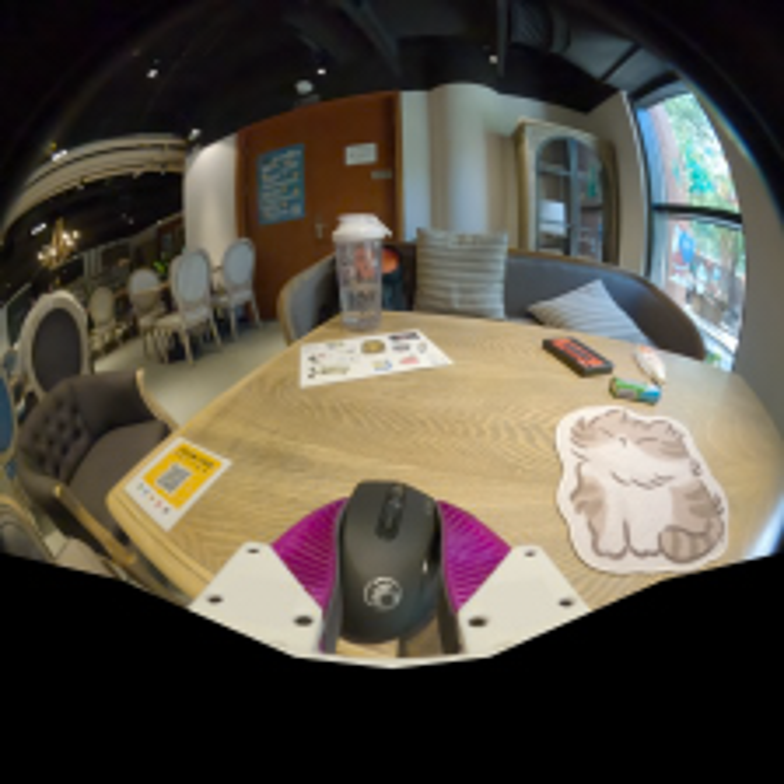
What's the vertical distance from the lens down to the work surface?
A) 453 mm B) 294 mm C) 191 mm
C
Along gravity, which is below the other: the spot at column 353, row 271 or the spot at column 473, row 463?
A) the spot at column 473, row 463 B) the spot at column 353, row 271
A
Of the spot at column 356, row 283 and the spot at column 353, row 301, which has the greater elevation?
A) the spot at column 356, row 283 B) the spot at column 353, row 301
A
